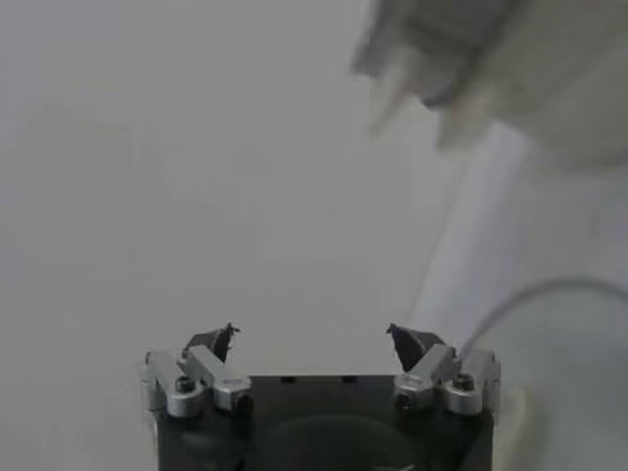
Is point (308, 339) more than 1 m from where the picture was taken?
No
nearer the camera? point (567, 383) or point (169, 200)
Point (567, 383)
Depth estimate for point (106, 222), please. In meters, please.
0.582 m
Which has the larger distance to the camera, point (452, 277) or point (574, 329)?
Point (452, 277)
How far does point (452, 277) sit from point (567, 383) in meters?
0.220 m
